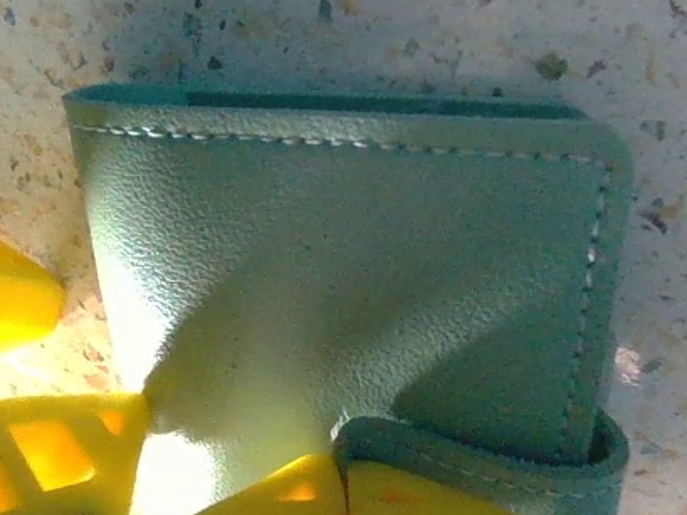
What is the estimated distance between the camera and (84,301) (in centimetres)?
12.3

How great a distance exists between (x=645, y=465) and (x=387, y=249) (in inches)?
2.20

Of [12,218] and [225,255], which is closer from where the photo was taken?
[225,255]

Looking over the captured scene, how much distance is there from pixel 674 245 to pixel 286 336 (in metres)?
0.053

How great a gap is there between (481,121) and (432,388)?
3.5 centimetres

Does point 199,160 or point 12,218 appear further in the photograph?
point 12,218

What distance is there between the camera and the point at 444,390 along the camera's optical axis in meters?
0.086

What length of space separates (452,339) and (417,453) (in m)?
0.017

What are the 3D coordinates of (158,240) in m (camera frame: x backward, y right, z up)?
(-0.092, -0.026, 0.002)

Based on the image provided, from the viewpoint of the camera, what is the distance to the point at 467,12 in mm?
84

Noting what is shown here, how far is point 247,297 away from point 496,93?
0.043 m

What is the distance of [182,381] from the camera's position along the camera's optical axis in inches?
3.98

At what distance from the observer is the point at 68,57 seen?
10.4 cm

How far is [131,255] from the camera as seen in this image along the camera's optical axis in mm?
94

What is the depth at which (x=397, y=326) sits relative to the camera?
85 millimetres

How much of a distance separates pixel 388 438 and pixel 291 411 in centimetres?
1.5

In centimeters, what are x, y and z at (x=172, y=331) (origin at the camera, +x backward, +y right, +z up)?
(-9.8, -2.5, -1.1)

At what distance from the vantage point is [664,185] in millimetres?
84

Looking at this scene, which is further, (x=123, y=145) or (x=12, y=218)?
(x=12, y=218)

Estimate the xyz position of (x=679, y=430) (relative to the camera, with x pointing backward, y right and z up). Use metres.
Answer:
(-0.097, 0.049, -0.025)

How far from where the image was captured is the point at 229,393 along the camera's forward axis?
0.324 feet
